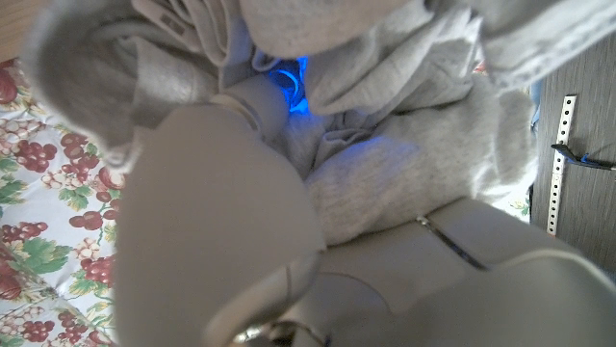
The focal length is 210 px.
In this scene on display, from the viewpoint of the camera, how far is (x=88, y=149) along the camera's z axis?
421 millimetres

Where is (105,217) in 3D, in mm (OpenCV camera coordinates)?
(-450, 68, 470)

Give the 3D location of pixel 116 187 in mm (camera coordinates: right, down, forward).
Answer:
(-404, 7, 448)

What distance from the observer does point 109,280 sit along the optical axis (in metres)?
0.50

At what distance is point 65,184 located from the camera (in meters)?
0.43

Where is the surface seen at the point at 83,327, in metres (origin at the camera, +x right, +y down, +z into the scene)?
(-0.561, 0.327, 0.528)

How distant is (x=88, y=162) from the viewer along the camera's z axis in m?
0.43

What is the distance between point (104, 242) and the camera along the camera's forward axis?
18.93 inches

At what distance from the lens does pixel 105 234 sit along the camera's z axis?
0.48 meters

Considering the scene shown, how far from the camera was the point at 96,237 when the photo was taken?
474 millimetres

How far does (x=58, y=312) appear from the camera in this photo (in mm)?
503

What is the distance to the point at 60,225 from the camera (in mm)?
446
